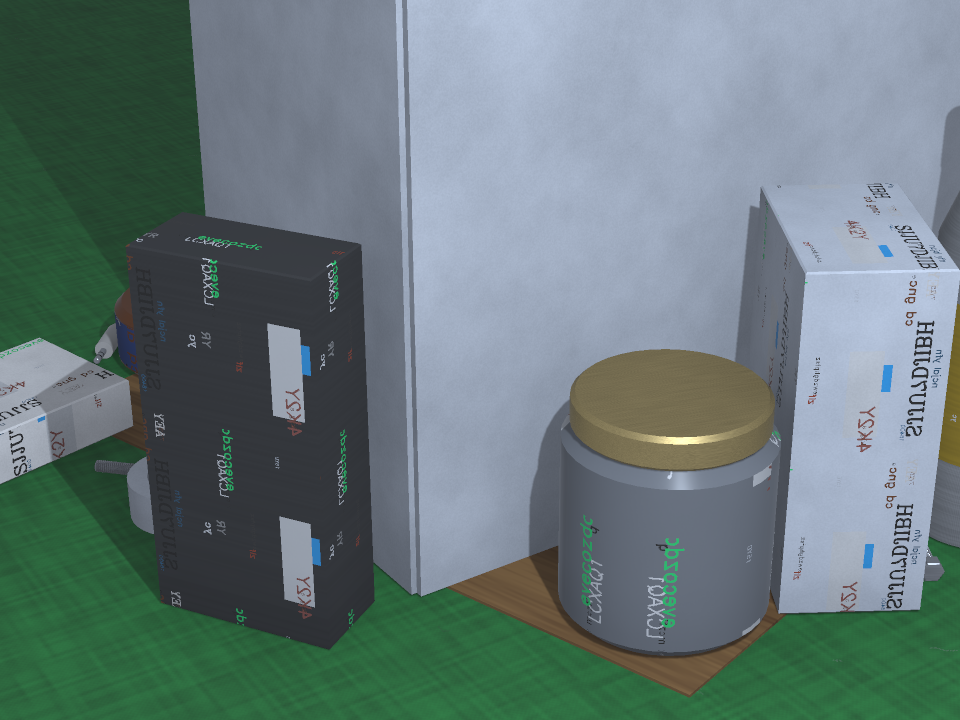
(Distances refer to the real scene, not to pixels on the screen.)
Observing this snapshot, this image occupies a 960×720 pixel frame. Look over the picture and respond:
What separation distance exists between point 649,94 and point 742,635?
0.737ft

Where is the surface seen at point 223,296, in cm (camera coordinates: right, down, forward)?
(-9.8, -2.4, 68.4)

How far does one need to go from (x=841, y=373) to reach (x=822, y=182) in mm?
141

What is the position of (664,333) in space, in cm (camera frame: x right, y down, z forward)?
(8.2, -1.2, 79.5)

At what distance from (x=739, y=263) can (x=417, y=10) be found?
0.219 meters

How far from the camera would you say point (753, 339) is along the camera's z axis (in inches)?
31.40

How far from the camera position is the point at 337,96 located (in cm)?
71.3

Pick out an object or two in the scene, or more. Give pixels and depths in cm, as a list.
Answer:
- box (255,423): 70.3 cm
- jar (667,501): 69.1 cm

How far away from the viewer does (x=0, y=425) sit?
2.802 feet

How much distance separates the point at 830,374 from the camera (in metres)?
0.706

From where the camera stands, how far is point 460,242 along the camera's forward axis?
27.99 inches

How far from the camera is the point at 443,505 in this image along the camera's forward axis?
29.81 inches

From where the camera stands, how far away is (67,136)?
1.322m

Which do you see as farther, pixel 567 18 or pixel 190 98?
pixel 190 98

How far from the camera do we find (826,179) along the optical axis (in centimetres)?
81.8

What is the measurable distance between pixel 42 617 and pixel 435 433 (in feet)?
0.607

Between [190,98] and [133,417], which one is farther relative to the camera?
[190,98]
